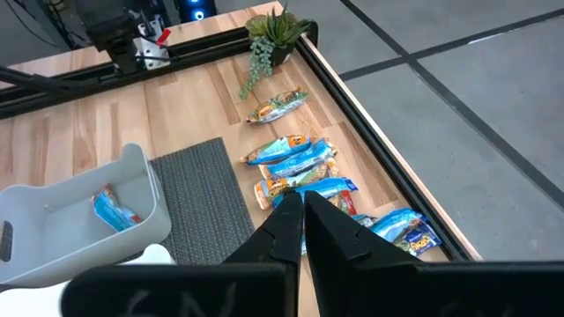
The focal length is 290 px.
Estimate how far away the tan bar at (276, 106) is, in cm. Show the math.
Real span ~ 12.8 cm
Opposite edges: (248, 123), (305, 91)
Apparent span = sqrt((305 - 248)**2 + (123 - 91)**2) = 65 px
Depth = focal length * real span / apparent span = 290 * 12.8 / 65 = 57.1 cm
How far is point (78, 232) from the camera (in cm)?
42.3
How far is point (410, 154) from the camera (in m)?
1.478
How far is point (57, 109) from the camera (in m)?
0.582
